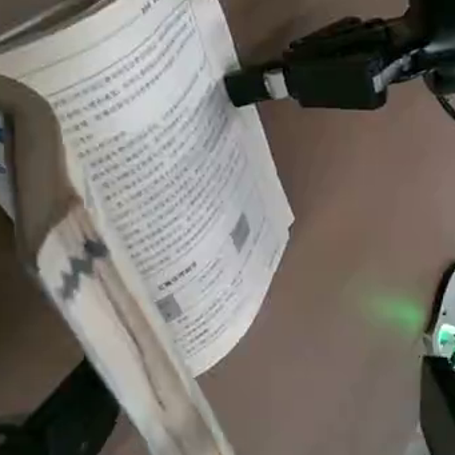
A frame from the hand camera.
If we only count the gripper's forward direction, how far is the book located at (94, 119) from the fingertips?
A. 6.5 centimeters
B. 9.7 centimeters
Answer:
B. 9.7 centimeters
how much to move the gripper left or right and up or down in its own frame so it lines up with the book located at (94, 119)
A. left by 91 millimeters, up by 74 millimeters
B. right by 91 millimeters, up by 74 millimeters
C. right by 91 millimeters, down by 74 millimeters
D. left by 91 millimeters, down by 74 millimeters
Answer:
A. left by 91 millimeters, up by 74 millimeters
